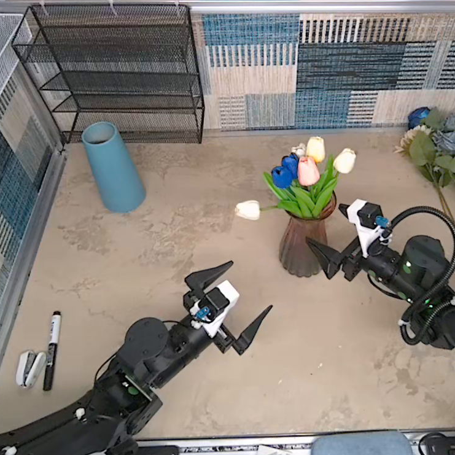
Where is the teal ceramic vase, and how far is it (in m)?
(121, 188), 1.050 m
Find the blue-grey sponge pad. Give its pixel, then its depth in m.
(342, 454), 0.735 m
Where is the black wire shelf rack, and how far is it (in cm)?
(134, 70), 112.1 cm
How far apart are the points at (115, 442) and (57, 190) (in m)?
0.68
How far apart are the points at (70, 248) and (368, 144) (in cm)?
76.4
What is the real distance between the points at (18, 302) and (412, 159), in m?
0.94
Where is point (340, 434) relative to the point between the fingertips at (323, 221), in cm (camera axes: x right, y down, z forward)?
1.9, 34.6, -7.4
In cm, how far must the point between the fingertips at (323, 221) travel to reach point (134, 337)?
38.6
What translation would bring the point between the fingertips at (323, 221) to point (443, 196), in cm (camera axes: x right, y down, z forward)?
31.7, -3.7, 25.5
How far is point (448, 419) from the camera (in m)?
0.81
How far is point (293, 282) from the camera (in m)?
0.96
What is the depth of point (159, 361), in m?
0.62
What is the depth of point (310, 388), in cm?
84.1
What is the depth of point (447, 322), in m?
0.66
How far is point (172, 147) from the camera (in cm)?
121.9
